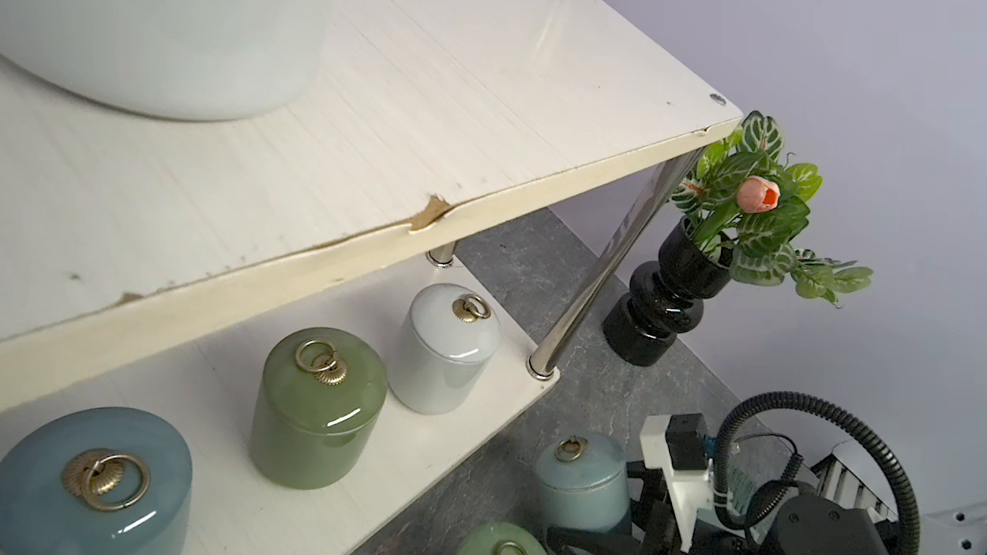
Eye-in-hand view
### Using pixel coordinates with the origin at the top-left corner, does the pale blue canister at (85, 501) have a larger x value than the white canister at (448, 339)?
no

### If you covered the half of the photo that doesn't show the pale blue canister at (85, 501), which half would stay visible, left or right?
left

